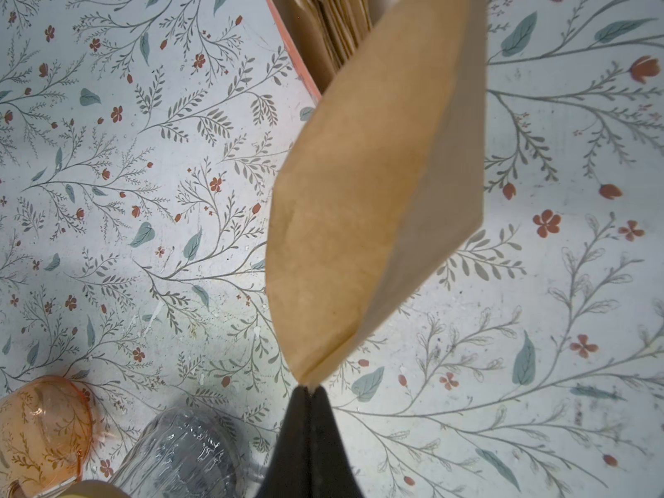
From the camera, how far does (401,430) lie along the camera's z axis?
0.224 meters

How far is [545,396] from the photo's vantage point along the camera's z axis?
8.08 inches

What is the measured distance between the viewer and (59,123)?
0.292 m

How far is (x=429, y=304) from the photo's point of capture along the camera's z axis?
0.219 m

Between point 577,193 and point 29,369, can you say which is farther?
point 29,369

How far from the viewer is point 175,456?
21.7cm

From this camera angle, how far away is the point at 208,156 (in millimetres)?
256

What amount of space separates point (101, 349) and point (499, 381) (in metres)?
0.372

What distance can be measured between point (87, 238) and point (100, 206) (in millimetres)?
38

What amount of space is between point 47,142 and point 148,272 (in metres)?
0.200

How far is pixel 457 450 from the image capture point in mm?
216

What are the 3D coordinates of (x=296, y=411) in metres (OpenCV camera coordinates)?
(-0.011, 0.044, 0.081)

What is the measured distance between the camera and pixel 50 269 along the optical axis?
0.975ft

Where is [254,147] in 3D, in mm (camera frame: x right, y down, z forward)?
(-71, -86, 246)

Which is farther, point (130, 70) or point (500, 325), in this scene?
point (130, 70)

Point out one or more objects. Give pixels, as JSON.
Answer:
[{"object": "brown paper coffee filter", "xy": [371, 194]}, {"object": "orange box", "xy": [336, 26]}]

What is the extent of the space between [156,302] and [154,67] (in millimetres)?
223

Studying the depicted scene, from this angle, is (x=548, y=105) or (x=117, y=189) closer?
(x=548, y=105)
